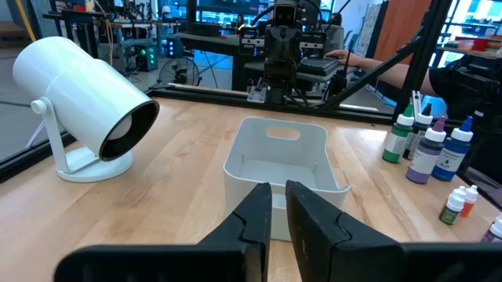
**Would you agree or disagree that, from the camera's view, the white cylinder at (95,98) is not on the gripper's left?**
disagree

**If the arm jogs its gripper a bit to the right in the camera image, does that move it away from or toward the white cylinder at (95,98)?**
away from

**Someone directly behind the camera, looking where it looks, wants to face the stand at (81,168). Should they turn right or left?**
left

